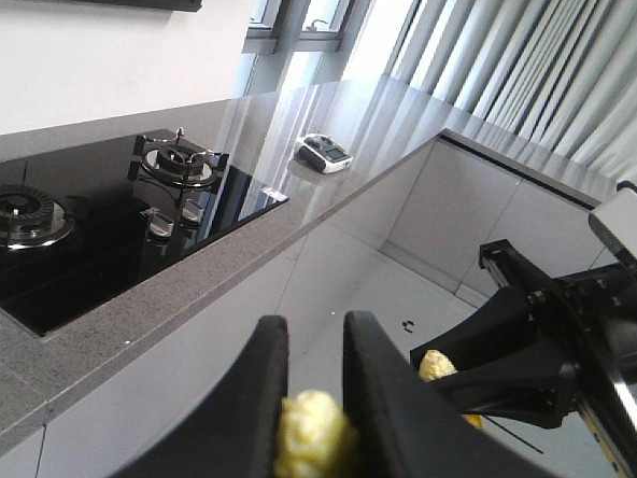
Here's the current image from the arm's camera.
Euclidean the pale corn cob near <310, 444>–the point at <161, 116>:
146.4 cm
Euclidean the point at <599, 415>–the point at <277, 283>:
100.8 cm
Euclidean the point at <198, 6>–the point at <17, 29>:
46.1 cm
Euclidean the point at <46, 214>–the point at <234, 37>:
100.4 cm
